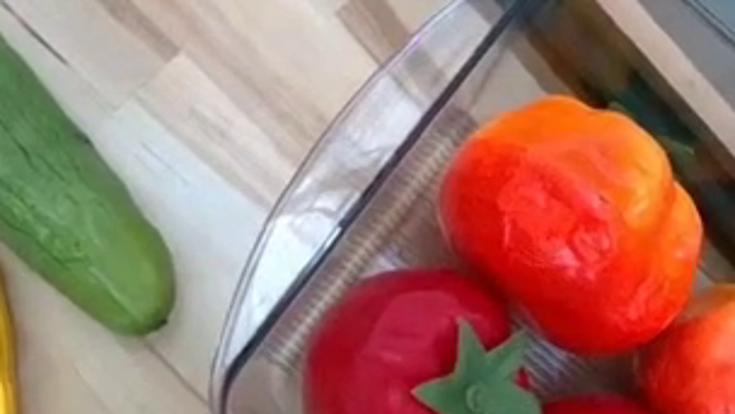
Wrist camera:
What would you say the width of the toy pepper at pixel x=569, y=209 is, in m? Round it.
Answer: Approximately 0.08 meters
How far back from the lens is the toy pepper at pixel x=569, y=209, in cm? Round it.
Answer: Approximately 21 centimeters
